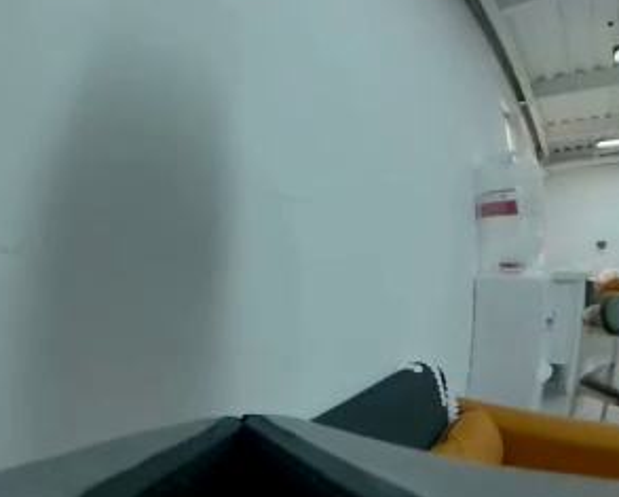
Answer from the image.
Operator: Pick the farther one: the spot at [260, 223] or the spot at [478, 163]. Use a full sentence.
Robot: Out of the spot at [260, 223] and the spot at [478, 163], the one further from the camera is the spot at [478, 163].
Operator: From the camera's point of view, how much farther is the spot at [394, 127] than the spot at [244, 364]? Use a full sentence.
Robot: With the spot at [244, 364] set to zero depth, the spot at [394, 127] sits at 0.356 metres.
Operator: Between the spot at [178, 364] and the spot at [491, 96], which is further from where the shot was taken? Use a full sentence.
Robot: Seen from the camera, of the spot at [491, 96] and the spot at [178, 364] the further one is the spot at [491, 96].
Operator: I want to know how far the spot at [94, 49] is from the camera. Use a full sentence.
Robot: The depth of the spot at [94, 49] is 0.277 metres.
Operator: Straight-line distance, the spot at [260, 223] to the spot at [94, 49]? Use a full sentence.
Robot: The estimated distance from the spot at [94, 49] to the spot at [260, 223] is 0.306 metres.
